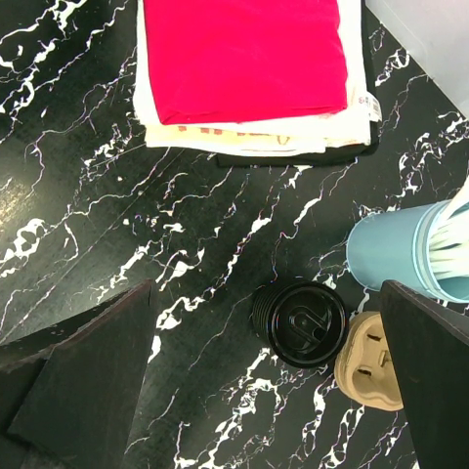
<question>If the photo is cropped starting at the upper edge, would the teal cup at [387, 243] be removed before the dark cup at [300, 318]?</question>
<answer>Yes.</answer>
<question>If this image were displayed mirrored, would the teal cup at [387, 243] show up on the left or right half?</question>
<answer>Left.</answer>
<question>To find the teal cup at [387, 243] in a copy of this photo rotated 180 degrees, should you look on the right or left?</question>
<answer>Left.</answer>
